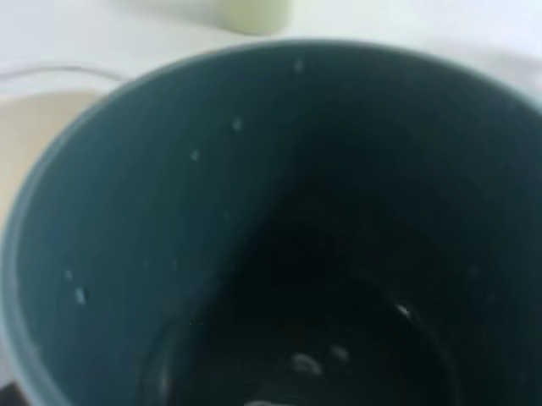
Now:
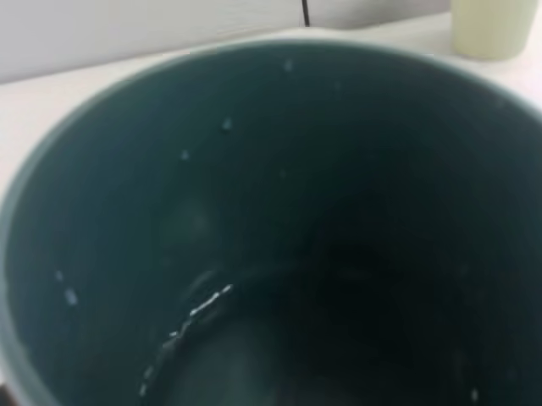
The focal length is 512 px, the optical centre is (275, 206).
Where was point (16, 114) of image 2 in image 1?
out of view
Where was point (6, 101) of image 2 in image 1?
out of view
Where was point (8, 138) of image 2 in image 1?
out of view
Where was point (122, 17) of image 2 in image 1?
out of view
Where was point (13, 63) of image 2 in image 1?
out of view
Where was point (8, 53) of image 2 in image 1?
out of view
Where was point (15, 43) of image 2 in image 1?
out of view
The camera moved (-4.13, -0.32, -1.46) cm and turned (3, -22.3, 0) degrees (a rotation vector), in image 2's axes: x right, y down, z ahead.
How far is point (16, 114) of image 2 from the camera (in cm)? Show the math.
In image 1: out of view, so can't triangulate
Estimated depth ≈ 37.8 cm
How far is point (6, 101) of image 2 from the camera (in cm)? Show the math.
In image 1: out of view, so can't triangulate
Estimated depth ≈ 39.8 cm
